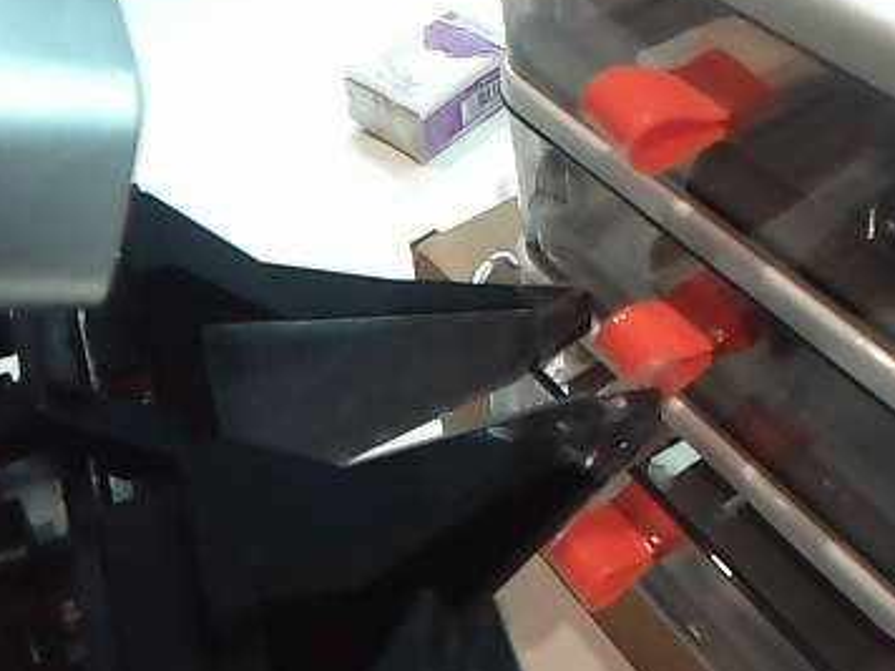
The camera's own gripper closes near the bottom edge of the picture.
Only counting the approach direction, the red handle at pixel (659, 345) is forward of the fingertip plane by 9.5 cm.
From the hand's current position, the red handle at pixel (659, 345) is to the right.
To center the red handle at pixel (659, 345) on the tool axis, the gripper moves 2.3 cm right and 4.4 cm down.
